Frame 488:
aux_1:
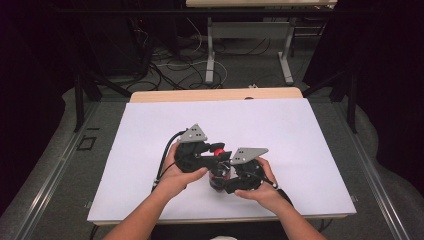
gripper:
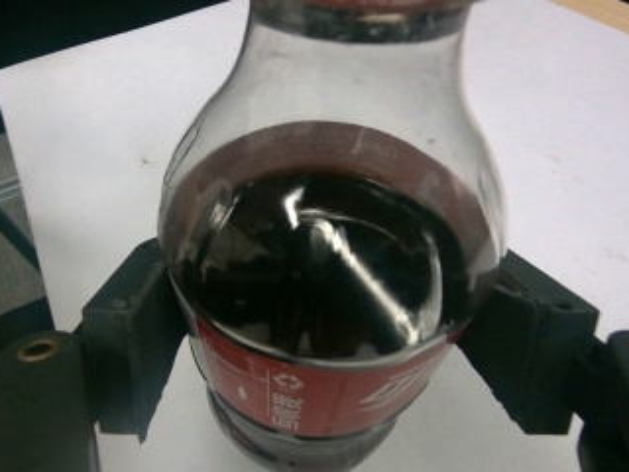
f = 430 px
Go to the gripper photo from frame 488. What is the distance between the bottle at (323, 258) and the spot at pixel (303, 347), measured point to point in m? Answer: Around 0.015 m
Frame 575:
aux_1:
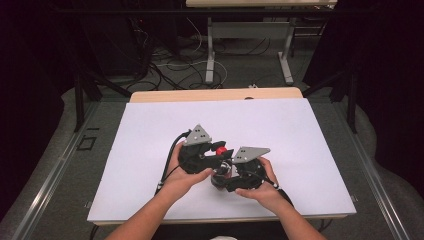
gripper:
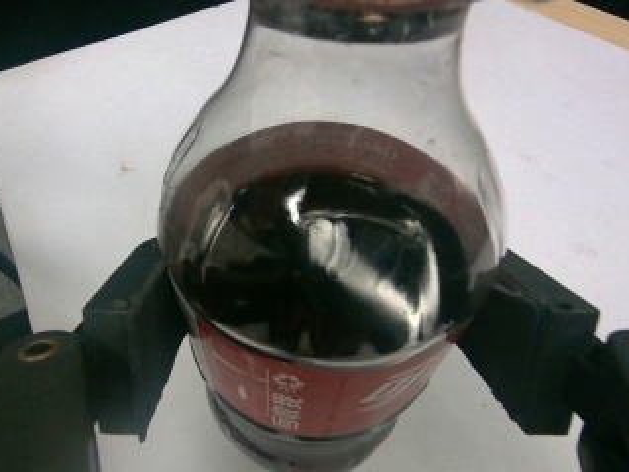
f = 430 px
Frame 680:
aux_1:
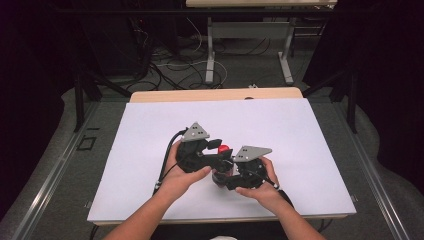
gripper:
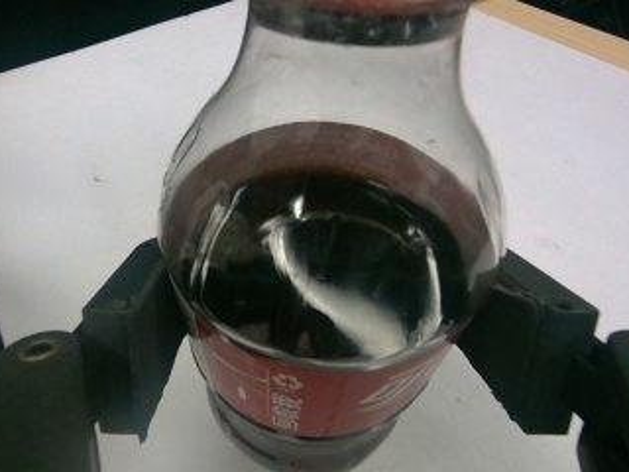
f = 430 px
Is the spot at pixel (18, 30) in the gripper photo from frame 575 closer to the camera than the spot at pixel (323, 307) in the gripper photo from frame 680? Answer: No
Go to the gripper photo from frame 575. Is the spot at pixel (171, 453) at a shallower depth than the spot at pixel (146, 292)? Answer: No
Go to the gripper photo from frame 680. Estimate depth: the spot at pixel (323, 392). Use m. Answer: Around 0.078 m
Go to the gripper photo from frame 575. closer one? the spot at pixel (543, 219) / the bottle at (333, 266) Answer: The bottle at (333, 266)
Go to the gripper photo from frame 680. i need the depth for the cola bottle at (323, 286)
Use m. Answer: Around 0.073 m
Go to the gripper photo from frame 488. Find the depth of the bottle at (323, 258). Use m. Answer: Around 0.069 m
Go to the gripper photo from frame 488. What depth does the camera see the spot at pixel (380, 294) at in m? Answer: Around 0.070 m
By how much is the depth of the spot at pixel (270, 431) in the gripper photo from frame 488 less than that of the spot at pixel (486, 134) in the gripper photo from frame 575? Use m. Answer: 0.214 m
